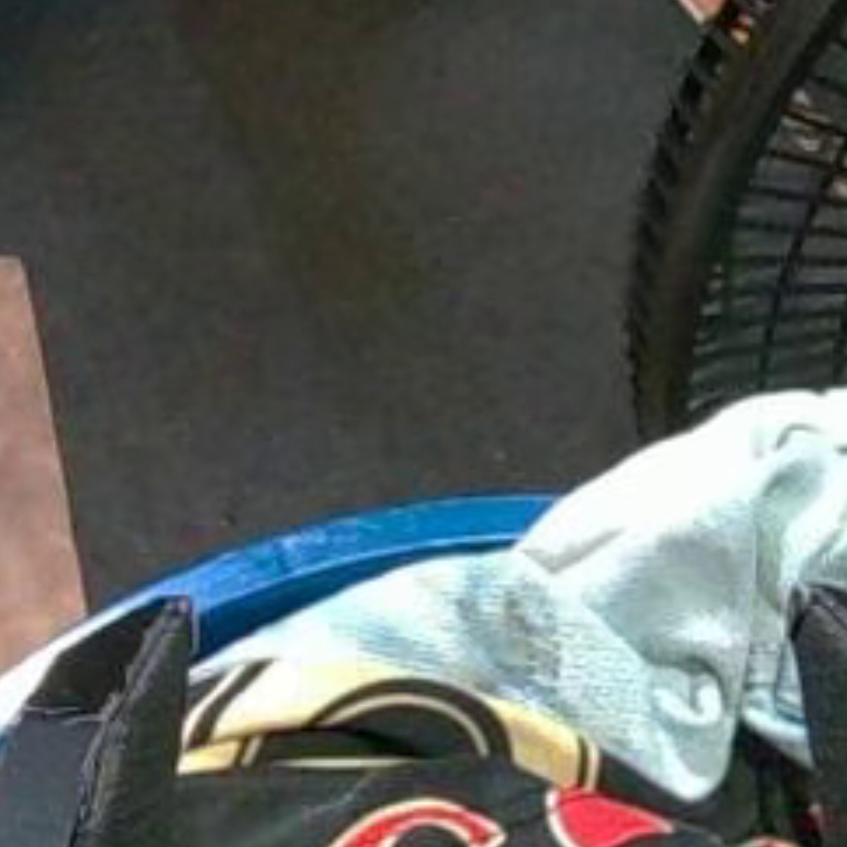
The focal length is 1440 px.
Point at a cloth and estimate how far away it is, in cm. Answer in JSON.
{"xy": [631, 617], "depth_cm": 27.9}
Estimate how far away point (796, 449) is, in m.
0.277
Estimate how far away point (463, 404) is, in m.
0.957
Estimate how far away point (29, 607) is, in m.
0.905
